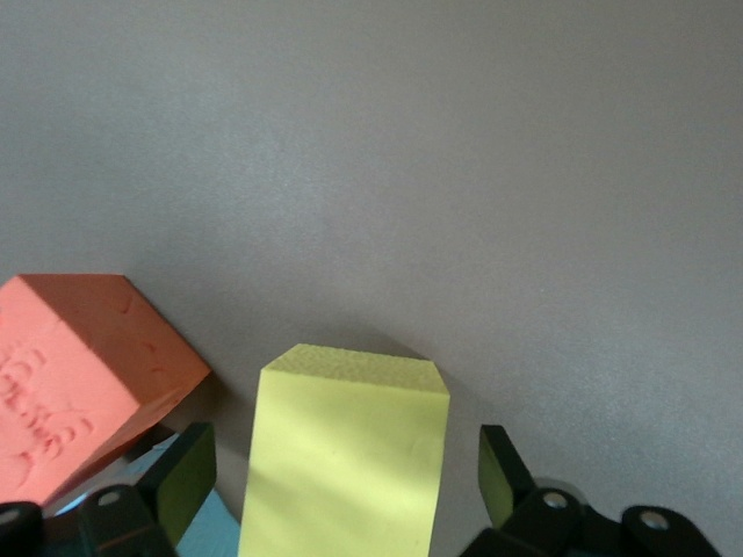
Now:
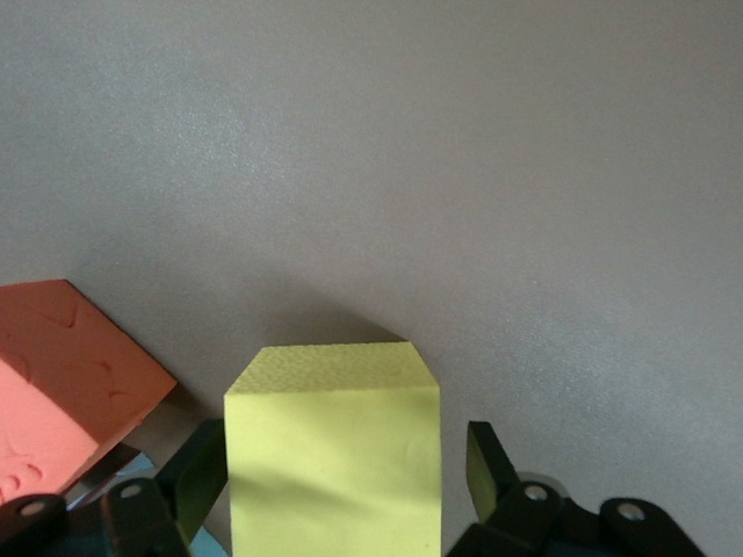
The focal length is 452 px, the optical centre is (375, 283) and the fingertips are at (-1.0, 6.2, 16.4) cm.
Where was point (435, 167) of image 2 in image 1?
[449, 183]
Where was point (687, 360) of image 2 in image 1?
[700, 372]
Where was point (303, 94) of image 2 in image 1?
[332, 119]
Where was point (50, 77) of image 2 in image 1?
[124, 107]
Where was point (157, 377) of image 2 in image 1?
[193, 363]
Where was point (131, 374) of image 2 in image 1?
[171, 357]
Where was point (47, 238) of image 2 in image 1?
[111, 240]
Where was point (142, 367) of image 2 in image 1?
[181, 353]
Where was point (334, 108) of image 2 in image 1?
[359, 130]
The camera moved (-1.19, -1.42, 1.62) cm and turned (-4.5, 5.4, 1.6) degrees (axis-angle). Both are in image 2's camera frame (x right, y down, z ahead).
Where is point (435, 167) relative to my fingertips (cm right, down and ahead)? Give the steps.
In image 1: (449, 183)
Lens distortion: small
With the camera's turn undone = (449, 183) rotated by (4.5, -5.4, -1.6) degrees = (404, 145)
Shift in x = 404 − 435 = -31 px
Pixels from centre = 404 − 375 = 29 px
Depth = (focal length × move right − pixels from centre × move ahead) ÷ shift = (452 × (-1.19) − 29 × 1.62) ÷ (-31) = (-537.88 − 46.98) ÷ (-31) = -584.86 ÷ (-31) = 18.9 cm
Right of the camera = (x − centre x) × depth ÷ focal length = (435 − 375) × 18.9 ÷ 452 = 2.5 cm
Down from the camera = (y − centre y) × depth ÷ focal length = (167 − 283) × 18.9 ÷ 452 = -4.9 cm
Offset = (right, down, depth) − fingertips = (2.5, -4.9, 18.9) − (-1.0, 6.2, 16.4) = (3.5, -11.1, 2.5) cm
If I closed now, would that point be between the fingertips? no
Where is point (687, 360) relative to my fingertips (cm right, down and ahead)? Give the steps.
In image 1: (700, 372)
Lens distortion: small
With the camera's turn undone = (700, 372) rotated by (4.5, -5.4, -1.6) degrees = (638, 324)
Shift in x = 638 − 687 = -49 px
Pixels from centre = 638 − 375 = 263 px
Depth = (focal length × move right − pixels from centre × move ahead) ÷ shift = (452 × (-1.19) − 263 × 1.62) ÷ (-49) = (-537.88 − 426.06) ÷ (-49) = -963.94 ÷ (-49) = 19.7 cm
Right of the camera ≈ 13.8 cm
Down from the camera ≈ 3.4 cm
Offset = (right, down, depth) − fingertips = (13.8, 3.4, 19.7) − (-1.0, 6.2, 16.4) = (14.8, -2.8, 3.3) cm
If I closed now, would that point be between the fingertips? no
